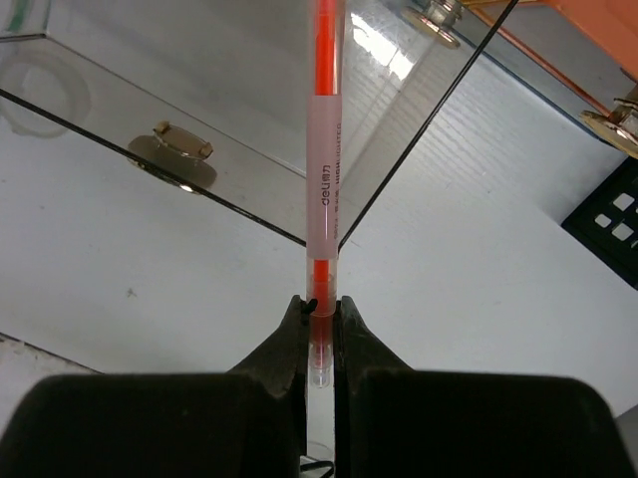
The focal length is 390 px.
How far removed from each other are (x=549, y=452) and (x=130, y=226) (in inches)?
13.39

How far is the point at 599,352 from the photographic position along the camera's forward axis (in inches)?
15.84

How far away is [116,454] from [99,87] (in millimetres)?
300

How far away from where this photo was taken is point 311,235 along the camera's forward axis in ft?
0.393

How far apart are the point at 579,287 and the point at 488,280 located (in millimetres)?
88

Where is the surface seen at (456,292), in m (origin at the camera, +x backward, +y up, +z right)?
(-0.360, -0.046, 0.122)

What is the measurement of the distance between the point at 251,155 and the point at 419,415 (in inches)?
11.00

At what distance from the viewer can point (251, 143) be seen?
0.288 m

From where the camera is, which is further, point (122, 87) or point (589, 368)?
point (589, 368)

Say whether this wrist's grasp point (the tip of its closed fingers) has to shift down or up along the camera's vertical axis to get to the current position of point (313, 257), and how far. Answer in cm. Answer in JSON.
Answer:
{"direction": "up", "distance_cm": 1.8}

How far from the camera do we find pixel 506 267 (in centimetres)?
34.7

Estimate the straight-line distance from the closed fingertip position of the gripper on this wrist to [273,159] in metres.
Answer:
0.172

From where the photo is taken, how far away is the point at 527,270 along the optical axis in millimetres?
349

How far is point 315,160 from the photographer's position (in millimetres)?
111

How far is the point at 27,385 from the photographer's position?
395mm

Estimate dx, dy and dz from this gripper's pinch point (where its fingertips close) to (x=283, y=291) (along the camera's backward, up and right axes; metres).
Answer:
(-0.207, -0.021, -0.034)

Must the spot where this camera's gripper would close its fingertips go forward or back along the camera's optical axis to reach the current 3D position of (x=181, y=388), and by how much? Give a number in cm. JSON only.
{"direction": "back", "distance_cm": 11.5}

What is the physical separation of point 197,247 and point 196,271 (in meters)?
0.025

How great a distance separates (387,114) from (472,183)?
89 mm

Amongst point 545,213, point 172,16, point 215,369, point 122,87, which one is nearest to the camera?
point 172,16

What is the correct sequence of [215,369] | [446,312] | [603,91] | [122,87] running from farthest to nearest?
[215,369], [446,312], [122,87], [603,91]

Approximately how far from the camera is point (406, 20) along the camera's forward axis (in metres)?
0.251

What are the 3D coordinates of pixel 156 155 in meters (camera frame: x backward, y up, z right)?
(-0.167, 0.037, -0.072)

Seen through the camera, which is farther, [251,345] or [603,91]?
[251,345]

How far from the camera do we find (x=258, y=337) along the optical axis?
1.252 feet

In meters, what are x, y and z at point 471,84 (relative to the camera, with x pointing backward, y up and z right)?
(-0.270, 0.110, 0.102)
